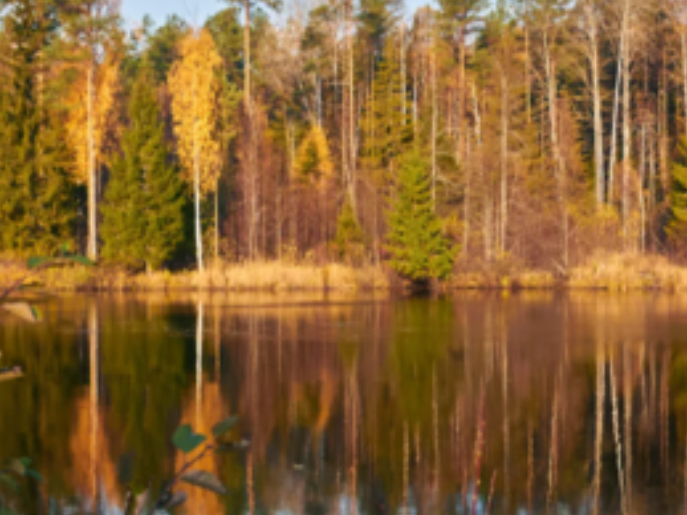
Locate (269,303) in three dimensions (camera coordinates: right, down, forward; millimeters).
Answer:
(-2055, 1290, 32492)

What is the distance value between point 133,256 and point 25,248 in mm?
3958

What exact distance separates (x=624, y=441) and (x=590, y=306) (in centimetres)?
2079

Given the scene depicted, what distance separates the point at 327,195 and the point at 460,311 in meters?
18.3

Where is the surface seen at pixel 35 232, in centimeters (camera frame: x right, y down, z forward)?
(-1095, -89, 4185)

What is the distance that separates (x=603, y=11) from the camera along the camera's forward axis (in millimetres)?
50054

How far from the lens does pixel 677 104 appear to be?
54843 mm

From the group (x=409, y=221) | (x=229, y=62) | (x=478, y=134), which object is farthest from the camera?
(x=229, y=62)

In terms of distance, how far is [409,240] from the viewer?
4003 cm

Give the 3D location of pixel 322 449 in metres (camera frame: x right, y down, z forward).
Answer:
(-0.19, 1.76, 10.67)

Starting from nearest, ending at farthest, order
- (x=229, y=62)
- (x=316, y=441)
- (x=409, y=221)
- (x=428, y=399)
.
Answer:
(x=316, y=441) < (x=428, y=399) < (x=409, y=221) < (x=229, y=62)

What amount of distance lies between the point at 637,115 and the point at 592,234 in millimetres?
12328

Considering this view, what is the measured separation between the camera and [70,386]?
15198 mm

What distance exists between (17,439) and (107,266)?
99.6 ft

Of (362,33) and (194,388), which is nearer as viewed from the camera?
(194,388)

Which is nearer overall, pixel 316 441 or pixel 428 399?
pixel 316 441

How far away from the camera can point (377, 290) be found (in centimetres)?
4088

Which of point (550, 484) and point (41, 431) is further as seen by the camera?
point (41, 431)

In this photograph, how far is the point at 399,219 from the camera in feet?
132

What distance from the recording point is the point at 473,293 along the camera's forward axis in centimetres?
4021

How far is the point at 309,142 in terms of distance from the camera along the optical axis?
48905 mm

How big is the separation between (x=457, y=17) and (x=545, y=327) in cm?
3325

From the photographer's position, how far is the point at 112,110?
155 ft
